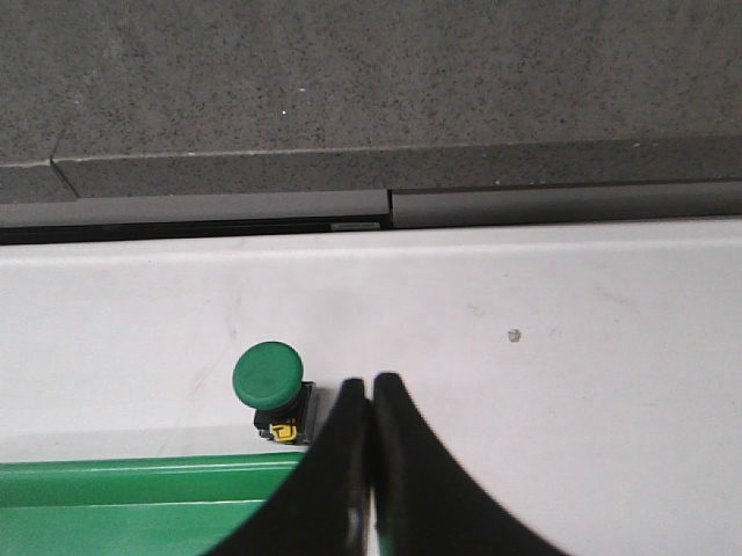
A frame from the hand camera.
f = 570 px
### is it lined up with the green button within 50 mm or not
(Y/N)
N

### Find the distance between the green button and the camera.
about 304 mm

